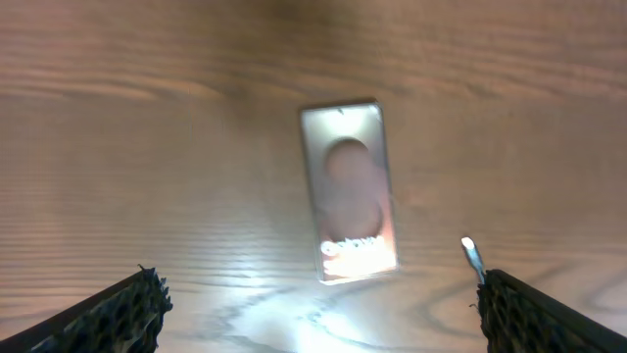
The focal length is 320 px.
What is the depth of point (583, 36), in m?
0.34
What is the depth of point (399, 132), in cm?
31.5
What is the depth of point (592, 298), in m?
0.35
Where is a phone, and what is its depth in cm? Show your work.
Location: (343, 126)
Edges: (339, 104), (360, 279)
Size in the image = sqrt((360 - 339)**2 + (279 - 104)**2) = 176 px
Real size ~ 17.2 cm
Distance = focal length * real size / size in the image = 320 * 17.2 / 176 = 31.3 cm
